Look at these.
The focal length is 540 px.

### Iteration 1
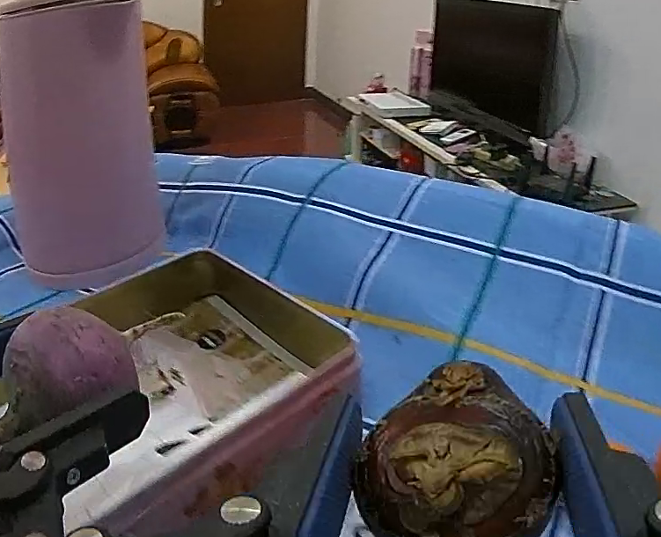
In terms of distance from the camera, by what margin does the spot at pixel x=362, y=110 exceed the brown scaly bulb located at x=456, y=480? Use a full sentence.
Relative to the camera, the spot at pixel x=362, y=110 is deeper than the brown scaly bulb located at x=456, y=480 by 2312 mm.

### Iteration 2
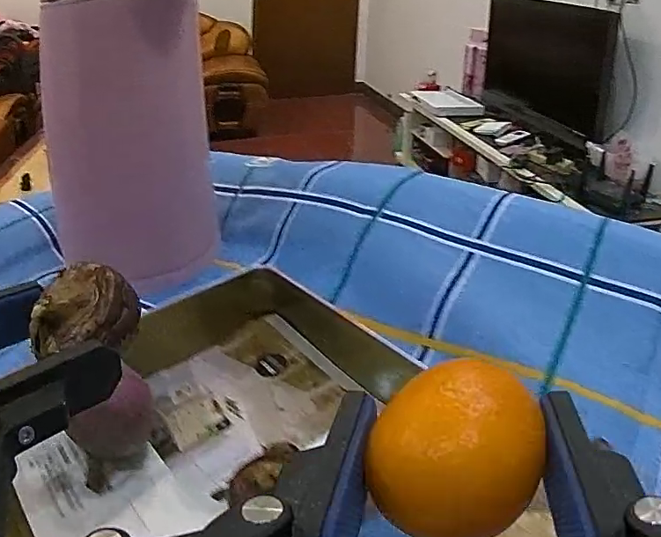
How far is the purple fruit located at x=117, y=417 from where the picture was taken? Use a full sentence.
Measured from the camera, the purple fruit located at x=117, y=417 is 228 mm away.
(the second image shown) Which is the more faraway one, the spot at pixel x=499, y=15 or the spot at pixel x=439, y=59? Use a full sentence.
Of the spot at pixel x=499, y=15 and the spot at pixel x=439, y=59, the more distant from the viewpoint is the spot at pixel x=439, y=59.
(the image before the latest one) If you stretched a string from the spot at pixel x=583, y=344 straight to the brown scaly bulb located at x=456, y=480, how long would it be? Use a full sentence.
The vector from the spot at pixel x=583, y=344 to the brown scaly bulb located at x=456, y=480 has a length of 249 mm.

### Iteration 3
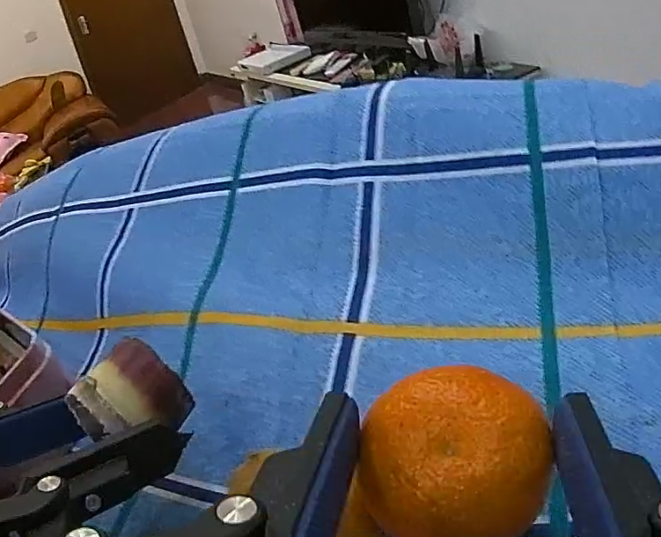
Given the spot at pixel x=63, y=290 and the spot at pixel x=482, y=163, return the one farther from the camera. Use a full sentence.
Between the spot at pixel x=63, y=290 and the spot at pixel x=482, y=163, the greater distance from the camera belongs to the spot at pixel x=63, y=290.
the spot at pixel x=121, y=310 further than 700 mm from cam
No.
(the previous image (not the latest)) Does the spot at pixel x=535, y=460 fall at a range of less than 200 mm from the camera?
Yes.
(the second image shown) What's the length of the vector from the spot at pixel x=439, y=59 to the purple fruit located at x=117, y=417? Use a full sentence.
As the crow flies, the spot at pixel x=439, y=59 to the purple fruit located at x=117, y=417 is 3001 mm.
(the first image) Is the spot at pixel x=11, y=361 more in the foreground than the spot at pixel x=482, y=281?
Yes.
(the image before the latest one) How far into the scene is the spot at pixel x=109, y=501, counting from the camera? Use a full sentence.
From where the picture was taken, the spot at pixel x=109, y=501 is about 228 mm away.
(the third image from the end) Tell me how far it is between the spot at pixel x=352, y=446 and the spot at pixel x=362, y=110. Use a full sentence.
The direct distance between the spot at pixel x=352, y=446 and the spot at pixel x=362, y=110 works out to 2419 mm.
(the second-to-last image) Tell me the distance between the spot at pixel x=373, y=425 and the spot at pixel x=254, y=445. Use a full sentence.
The distance separating the spot at pixel x=373, y=425 and the spot at pixel x=254, y=445 is roughly 167 mm.
